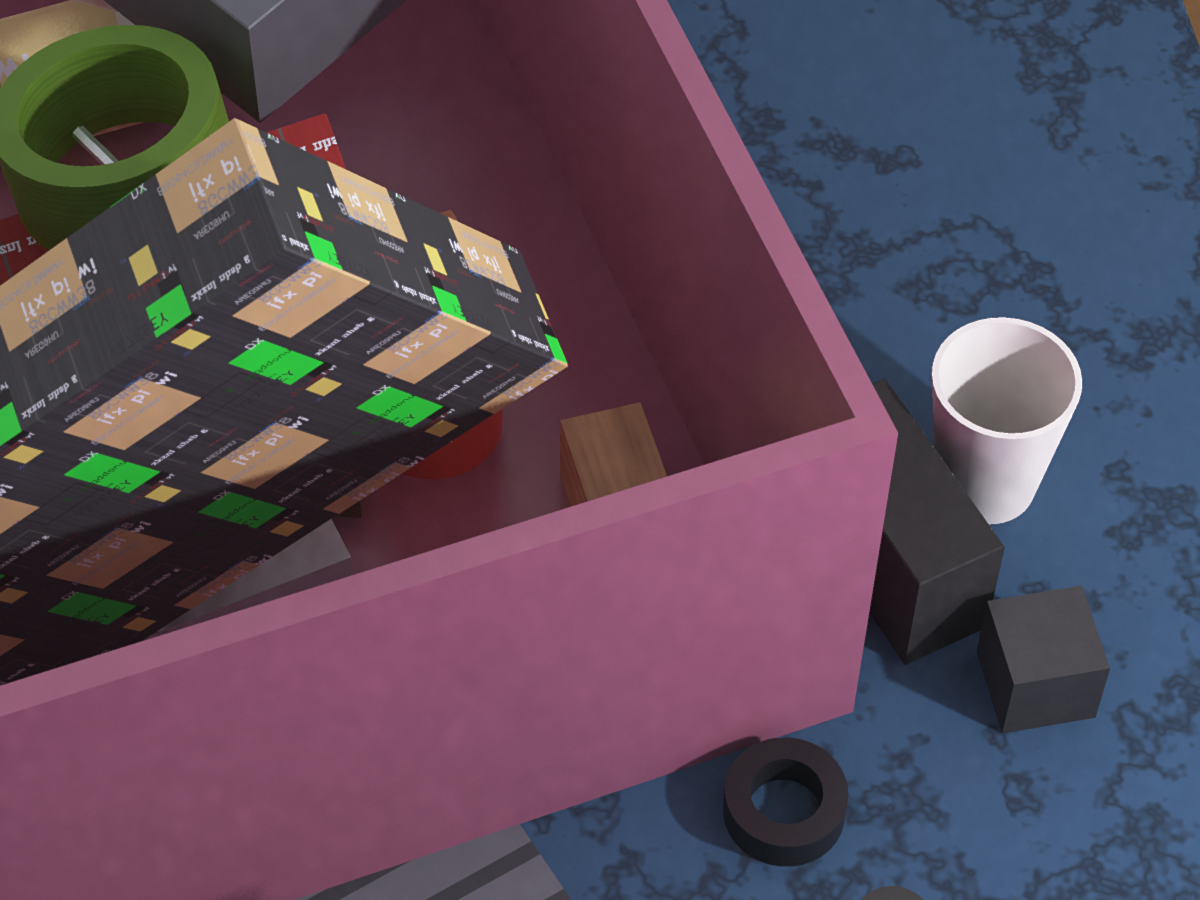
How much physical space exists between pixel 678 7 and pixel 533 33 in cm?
12.7

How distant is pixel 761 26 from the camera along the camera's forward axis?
1615 millimetres

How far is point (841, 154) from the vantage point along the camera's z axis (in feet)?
5.137

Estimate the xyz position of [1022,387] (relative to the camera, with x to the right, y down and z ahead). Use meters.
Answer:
(0.197, -0.029, 1.426)

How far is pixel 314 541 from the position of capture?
139.8 centimetres

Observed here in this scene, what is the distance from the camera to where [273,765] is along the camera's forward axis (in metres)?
1.224

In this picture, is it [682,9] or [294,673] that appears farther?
[682,9]

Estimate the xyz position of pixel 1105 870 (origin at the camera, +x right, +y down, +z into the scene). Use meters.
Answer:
(0.221, 0.184, 1.336)

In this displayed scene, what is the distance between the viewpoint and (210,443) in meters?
1.211

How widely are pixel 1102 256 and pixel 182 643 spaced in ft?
1.931

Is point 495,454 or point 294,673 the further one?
point 495,454

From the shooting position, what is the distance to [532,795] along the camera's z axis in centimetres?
132.8

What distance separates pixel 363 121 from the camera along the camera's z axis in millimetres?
1570

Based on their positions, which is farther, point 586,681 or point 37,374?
point 586,681

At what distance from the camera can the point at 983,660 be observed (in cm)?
138.8

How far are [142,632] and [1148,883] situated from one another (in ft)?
1.488

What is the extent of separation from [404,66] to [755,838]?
0.486 meters
